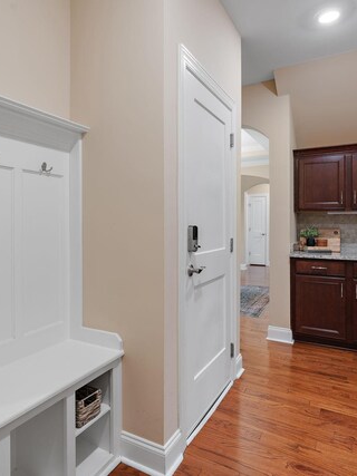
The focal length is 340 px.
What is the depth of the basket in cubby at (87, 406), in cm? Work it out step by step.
Endpoints: (85, 385), (85, 425)
Real size ≈ 19.4 cm
Size in pixels = 425 - 385 = 40 px
Depth = focal length * real size / size in pixels = 340 * 19.4 / 40 = 164.9 cm
